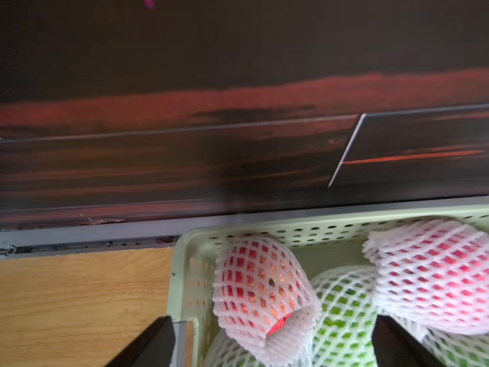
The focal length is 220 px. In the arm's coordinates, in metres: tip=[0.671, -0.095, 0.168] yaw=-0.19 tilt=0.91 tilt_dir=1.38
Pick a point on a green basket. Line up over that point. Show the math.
Green basket: at (324, 239)
Spot straight below the gripper: (269, 322)
Gap right in the image ~ 0.055 m
Gap up in the image ~ 0.068 m
Image right, in the arm's axes = (cos(yaw), sin(yaw)) = (cos(-0.19), sin(-0.19)) = (0.982, -0.189)
Image up, in the arm's axes = (-sin(yaw), cos(yaw)) = (0.189, 0.982)
Move = gap right * image right + gap up * image up = 0.055 * (0.982, -0.189) + 0.068 * (0.189, 0.982) = (0.067, 0.056) m
Target = tip + move = (0.671, -0.095) + (0.067, 0.056) = (0.738, -0.039) m
Distance to move = sqrt(0.067**2 + 0.056**2) = 0.087 m
Lined up before the move (within 0.02 m)? 0.087 >= 0.02, so no
